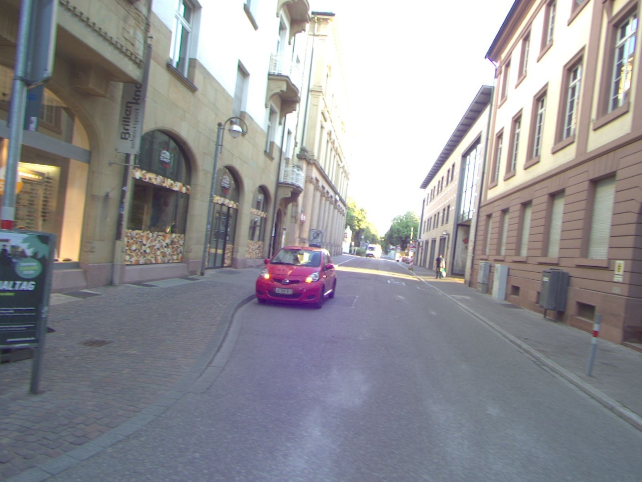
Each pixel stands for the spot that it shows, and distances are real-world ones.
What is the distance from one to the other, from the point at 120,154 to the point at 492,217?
58.4 ft

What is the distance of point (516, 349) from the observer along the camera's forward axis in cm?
761

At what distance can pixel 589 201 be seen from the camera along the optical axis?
10.8 m

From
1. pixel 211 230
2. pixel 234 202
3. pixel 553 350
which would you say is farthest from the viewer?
pixel 234 202

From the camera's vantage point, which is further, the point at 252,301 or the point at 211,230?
the point at 211,230

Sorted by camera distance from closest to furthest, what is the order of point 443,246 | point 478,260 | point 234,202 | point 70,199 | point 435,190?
point 70,199
point 234,202
point 478,260
point 443,246
point 435,190

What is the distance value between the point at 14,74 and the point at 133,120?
17.5 ft

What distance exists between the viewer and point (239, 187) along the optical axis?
52.6 feet

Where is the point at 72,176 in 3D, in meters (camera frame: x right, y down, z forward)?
(-4.88, -1.22, 8.21)

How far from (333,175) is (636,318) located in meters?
35.4

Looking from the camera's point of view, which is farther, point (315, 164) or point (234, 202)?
point (315, 164)

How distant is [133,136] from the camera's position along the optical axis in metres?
8.27

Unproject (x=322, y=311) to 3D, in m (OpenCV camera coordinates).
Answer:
(0.06, 1.58, 9.29)

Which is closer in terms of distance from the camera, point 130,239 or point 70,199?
point 70,199

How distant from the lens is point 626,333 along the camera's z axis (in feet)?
27.7

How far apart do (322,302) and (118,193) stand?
5.12 metres

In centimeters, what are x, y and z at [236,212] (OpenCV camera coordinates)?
(-335, -109, 1614)

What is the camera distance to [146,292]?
8.60 meters

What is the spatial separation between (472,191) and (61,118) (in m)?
24.6

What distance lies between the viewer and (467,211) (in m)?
27.4

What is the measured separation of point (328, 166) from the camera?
3814 centimetres

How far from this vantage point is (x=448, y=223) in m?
33.6

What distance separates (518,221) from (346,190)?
44724mm
